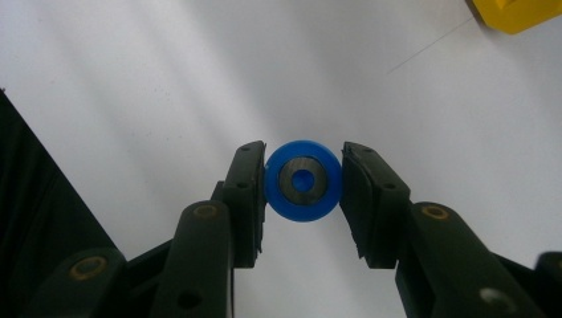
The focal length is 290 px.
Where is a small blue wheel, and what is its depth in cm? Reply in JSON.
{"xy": [318, 199], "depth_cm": 8.9}
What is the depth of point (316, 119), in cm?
18.6
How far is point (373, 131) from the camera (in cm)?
18.7
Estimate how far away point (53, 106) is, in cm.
18.1
